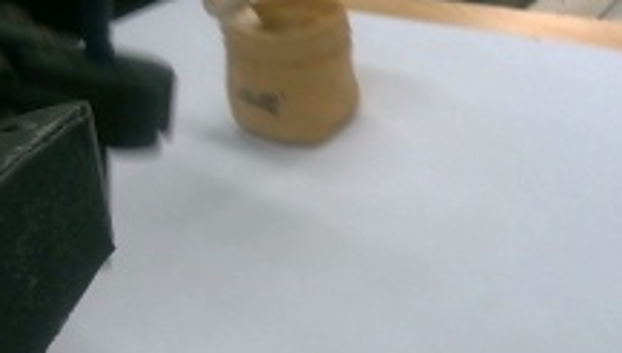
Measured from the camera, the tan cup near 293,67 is 14.2 inches away.
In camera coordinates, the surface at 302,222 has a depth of 13.2 inches.
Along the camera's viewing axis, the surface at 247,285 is 11.9 inches out.
